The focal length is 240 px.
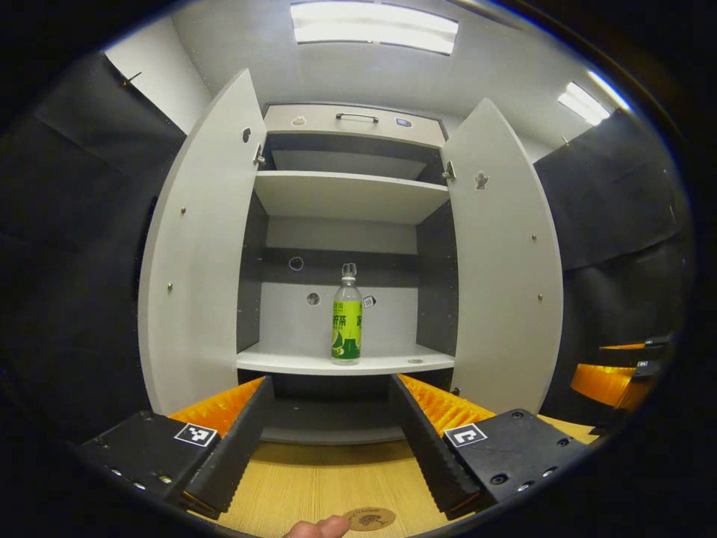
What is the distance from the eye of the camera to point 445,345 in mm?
532

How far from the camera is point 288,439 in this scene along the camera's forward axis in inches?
14.51

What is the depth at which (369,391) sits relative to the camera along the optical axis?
0.657 m

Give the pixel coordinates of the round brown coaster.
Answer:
(369, 518)

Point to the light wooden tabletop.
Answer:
[320,477]

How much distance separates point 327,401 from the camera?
1.995 ft

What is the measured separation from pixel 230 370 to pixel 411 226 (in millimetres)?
676

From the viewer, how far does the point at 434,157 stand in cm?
58.0

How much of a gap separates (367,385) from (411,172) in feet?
2.463

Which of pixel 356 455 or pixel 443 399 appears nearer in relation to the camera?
pixel 443 399

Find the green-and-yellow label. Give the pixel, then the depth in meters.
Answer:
[347, 318], 0.455 meters

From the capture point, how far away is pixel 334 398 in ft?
2.083

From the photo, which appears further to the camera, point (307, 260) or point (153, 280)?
point (307, 260)

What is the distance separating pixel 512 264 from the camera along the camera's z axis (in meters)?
0.327

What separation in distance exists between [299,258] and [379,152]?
0.413 m

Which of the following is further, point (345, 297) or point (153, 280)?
point (345, 297)

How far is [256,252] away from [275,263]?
97 millimetres

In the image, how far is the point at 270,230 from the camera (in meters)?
0.684

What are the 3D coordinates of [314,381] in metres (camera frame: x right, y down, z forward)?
(-0.125, 0.375, 0.632)

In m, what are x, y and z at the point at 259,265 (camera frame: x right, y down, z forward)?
(-0.272, -0.011, 0.629)
